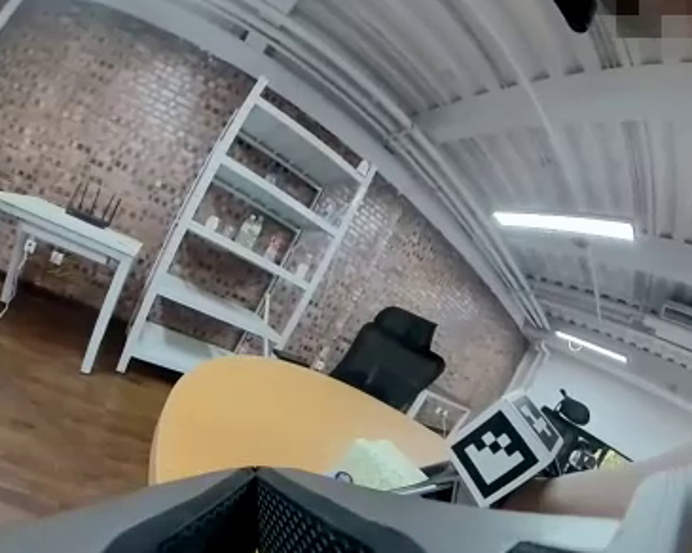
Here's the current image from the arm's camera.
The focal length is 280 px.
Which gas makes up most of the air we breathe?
Nitrogen
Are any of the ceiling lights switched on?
Yes, there are bright lights glowing on the ceiling.
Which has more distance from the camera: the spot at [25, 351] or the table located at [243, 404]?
the spot at [25, 351]
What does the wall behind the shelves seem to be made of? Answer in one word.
Brick
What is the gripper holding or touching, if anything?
It's hard to tell from this view, as no clear grip on an object can be seen.
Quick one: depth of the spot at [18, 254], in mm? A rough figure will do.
about 1096 millimetres
